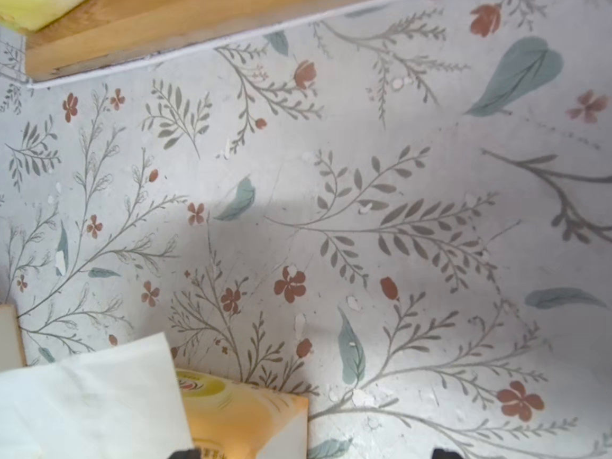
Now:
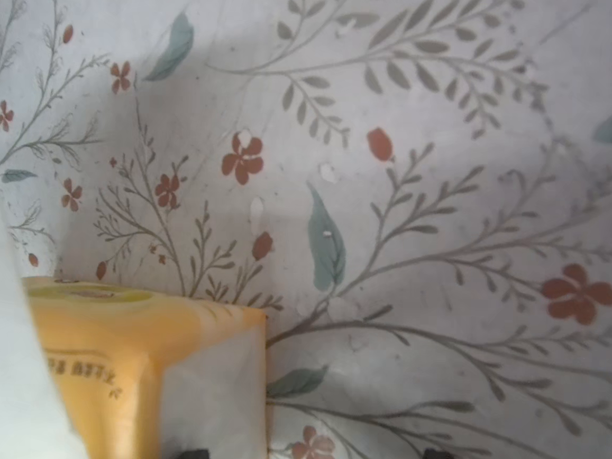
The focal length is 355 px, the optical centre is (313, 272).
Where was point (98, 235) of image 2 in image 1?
[171, 326]
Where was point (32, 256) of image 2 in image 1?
[111, 337]
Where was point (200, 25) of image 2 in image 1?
[260, 188]
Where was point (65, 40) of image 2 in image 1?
[150, 180]
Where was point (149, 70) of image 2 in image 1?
[219, 212]
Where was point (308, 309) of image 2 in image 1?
[337, 396]
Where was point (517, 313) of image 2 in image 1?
[482, 410]
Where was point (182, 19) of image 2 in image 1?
[246, 182]
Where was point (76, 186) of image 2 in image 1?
[154, 288]
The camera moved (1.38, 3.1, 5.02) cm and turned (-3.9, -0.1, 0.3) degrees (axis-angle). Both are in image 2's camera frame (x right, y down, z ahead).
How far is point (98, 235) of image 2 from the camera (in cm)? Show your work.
In image 1: (171, 326)
Lens distortion: small
Without the rotation = (171, 326) rotated by (3.9, 0.1, -0.3) degrees = (173, 302)
Parallax in x = 173 - 98 = 75 px
Pixels from centre = 173 - 313 = -140 px
Depth = (focal length * move right - pixels from centre * move ahead) / parallax = (355 * 1.38 - (-140) * 5.02) / 75 = (489.9 - (-702.8)) / 75 = 1192.7 / 75 = 15.9 cm
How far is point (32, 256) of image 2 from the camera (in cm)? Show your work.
In image 1: (111, 337)
Lens distortion: small
Without the rotation = (111, 337) rotated by (3.9, 0.1, -0.3) degrees = (114, 313)
Parallax in x = 114 - 32 = 82 px
Pixels from centre = 114 - 313 = -199 px
Depth = (focal length * move right - pixels from centre * move ahead) / parallax = (355 * 1.38 - (-199) * 5.02) / 82 = (489.9 - (-998.98)) / 82 = 1488.88 / 82 = 18.2 cm
